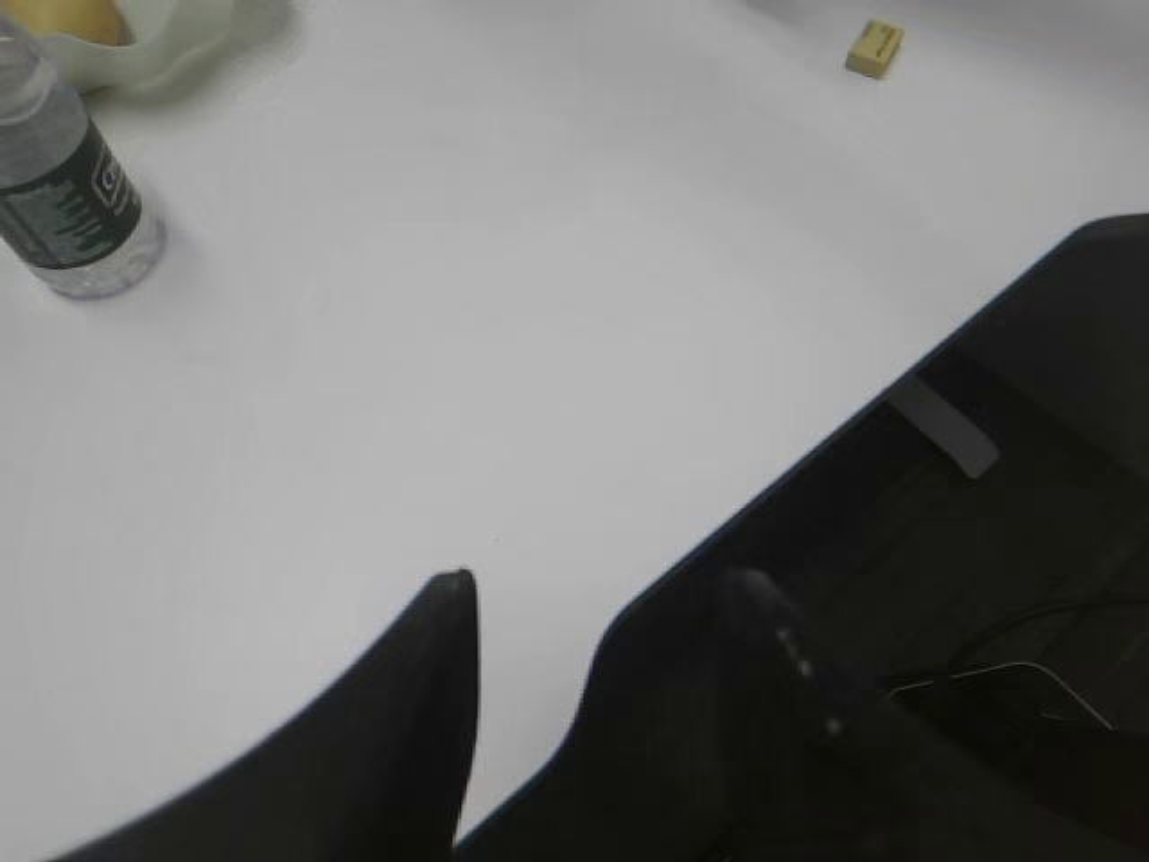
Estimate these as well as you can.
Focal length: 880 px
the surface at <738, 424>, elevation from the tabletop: 0.0 in
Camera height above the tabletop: 13.0 in
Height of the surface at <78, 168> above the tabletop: 2.7 in
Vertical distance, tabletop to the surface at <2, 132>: 3.9 in
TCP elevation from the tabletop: 8.3 in
